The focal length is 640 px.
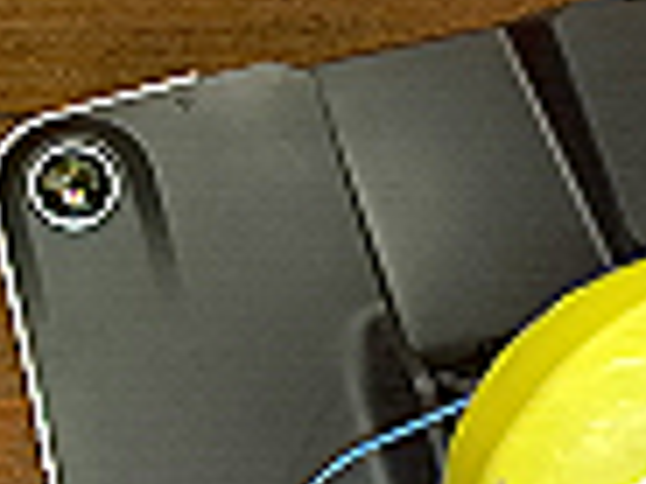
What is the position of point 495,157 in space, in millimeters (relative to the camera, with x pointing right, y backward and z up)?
(136, -508, 67)

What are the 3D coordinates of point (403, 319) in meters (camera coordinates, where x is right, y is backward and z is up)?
(0.059, -0.462, -0.057)

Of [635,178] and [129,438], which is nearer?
[129,438]

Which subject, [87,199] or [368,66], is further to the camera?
[368,66]

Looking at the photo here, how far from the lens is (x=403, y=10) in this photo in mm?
667

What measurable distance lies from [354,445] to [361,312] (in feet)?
0.279

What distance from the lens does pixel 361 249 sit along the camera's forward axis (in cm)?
43.1

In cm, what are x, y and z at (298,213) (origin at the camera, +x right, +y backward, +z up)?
(-1.7, -43.3, 1.9)

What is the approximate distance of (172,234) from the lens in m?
0.420

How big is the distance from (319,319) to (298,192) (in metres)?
0.088

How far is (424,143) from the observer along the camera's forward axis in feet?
1.658

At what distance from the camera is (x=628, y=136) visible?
1.608 feet

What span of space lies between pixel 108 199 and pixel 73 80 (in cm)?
34.8

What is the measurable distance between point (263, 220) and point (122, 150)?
0.340 feet

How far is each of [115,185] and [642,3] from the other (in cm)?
43.0

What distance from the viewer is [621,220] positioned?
1.566 ft

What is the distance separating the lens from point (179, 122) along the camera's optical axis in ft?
1.435

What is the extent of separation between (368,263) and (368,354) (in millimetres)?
61

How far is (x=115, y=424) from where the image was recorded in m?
0.390

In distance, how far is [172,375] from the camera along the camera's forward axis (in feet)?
1.312

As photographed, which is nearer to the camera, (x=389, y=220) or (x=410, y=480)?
(x=410, y=480)
